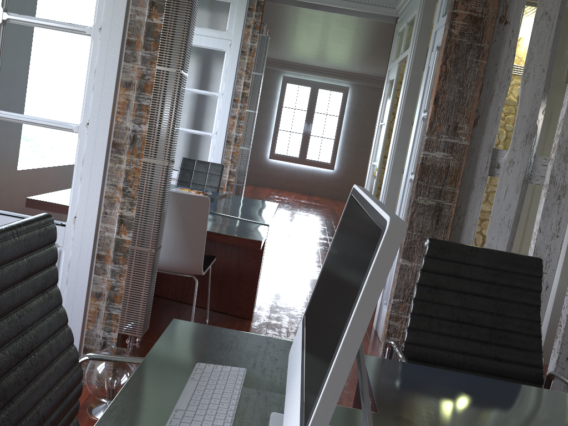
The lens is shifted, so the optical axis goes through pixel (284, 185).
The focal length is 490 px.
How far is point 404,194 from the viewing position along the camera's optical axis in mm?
3498

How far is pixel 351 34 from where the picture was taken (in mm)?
7551

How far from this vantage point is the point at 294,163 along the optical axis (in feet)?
38.8

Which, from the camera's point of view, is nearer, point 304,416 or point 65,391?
point 304,416

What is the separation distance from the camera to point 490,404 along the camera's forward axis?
3.97 ft

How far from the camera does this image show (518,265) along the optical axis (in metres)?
1.74

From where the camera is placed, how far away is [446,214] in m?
2.03

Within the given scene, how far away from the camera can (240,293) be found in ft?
11.2

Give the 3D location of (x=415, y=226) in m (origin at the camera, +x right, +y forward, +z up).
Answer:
(0.55, 2.04, -0.17)

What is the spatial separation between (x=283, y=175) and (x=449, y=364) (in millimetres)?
10234

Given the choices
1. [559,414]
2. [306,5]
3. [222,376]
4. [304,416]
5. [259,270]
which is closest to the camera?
[304,416]

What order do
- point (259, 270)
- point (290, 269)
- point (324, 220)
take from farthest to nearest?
point (324, 220) > point (290, 269) > point (259, 270)

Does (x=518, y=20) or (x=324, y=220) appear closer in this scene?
(x=518, y=20)

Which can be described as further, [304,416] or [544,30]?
[544,30]

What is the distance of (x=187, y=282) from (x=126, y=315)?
1.28m

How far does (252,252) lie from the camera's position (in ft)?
11.0

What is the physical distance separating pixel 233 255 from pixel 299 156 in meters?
8.41

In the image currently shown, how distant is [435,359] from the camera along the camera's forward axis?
1692mm

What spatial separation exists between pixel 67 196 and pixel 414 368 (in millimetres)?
1670

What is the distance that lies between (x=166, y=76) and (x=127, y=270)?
874 millimetres

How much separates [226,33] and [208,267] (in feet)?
10.2

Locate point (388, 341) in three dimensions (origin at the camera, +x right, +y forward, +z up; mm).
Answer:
(446, 2094, -665)

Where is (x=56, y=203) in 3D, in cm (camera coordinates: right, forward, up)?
(-103, 224, -8)
